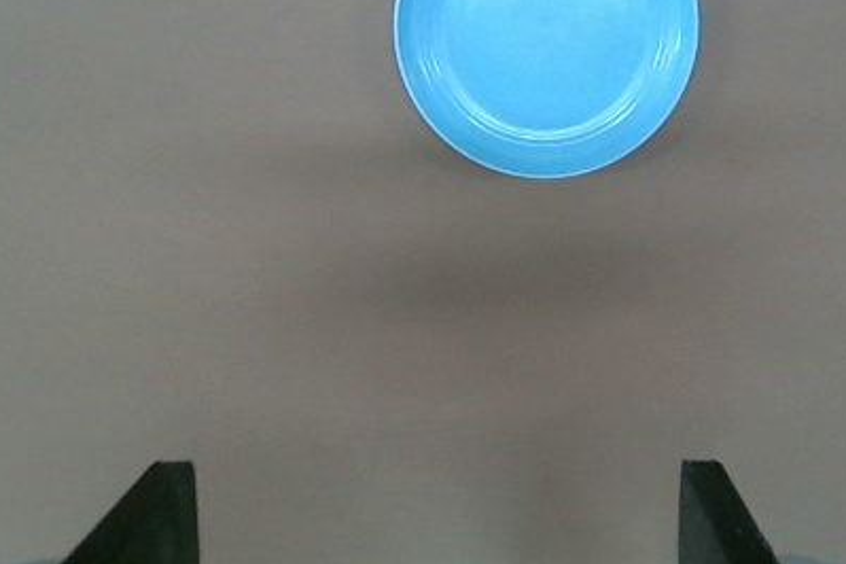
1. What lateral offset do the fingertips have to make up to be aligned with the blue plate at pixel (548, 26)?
Something like 4.7 cm right.
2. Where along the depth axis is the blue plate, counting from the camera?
That's 55.0 cm.
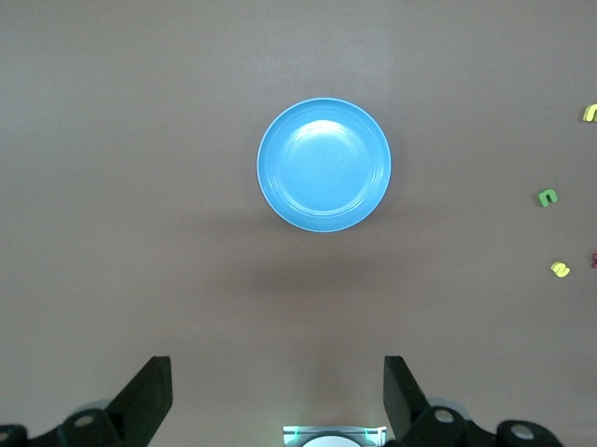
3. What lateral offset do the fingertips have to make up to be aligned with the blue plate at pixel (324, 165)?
Something like 4.4 cm right.
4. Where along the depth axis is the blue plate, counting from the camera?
That's 54.9 cm.
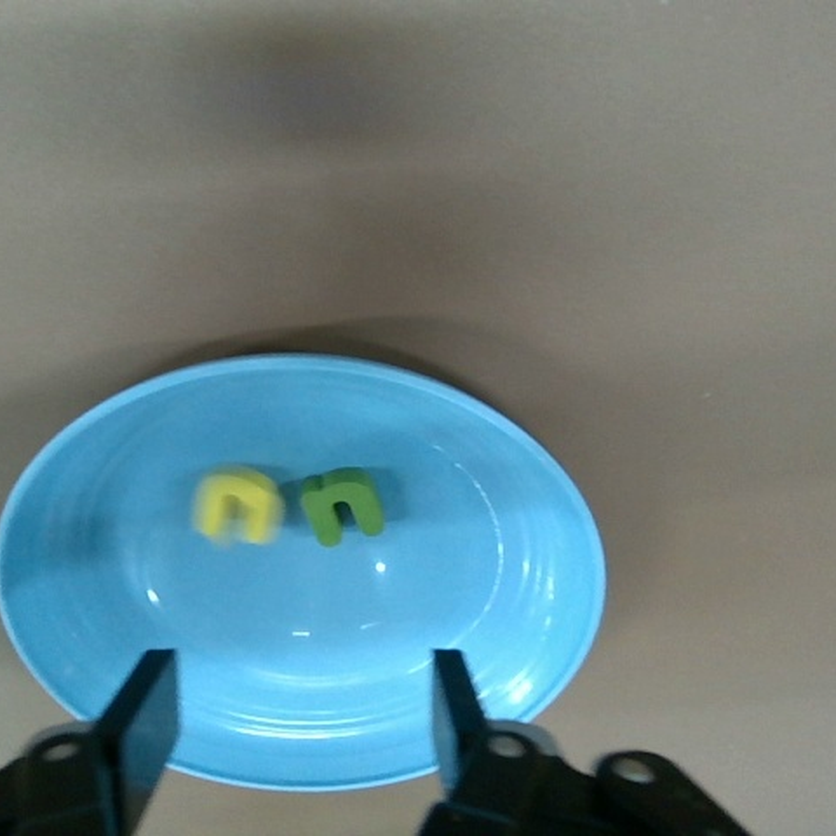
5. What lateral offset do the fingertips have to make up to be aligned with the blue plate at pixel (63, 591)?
Something like 8.5 cm left.
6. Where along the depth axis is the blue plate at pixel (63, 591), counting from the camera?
That's 22.7 cm.
